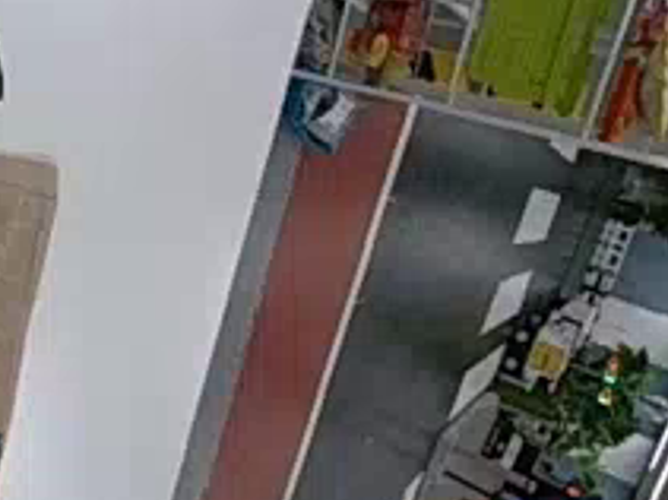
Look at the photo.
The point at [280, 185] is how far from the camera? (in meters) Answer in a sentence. Seen from the camera, the point at [280, 185] lies at a depth of 2.302 m.
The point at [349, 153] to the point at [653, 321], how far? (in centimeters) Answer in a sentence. The real-world distance between the point at [349, 153] and the point at [653, 321] is approximately 1111.1 cm.
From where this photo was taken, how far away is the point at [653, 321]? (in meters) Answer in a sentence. The distance between the lens and the point at [653, 321] is 12.295 m.
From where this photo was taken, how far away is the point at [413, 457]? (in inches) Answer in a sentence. From the viewpoint of this photo, the point at [413, 457] is 233.4 in away.
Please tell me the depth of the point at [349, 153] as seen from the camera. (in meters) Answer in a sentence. Looking through the camera, the point at [349, 153] is about 2.723 m away.
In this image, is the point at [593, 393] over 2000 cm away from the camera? Nope.
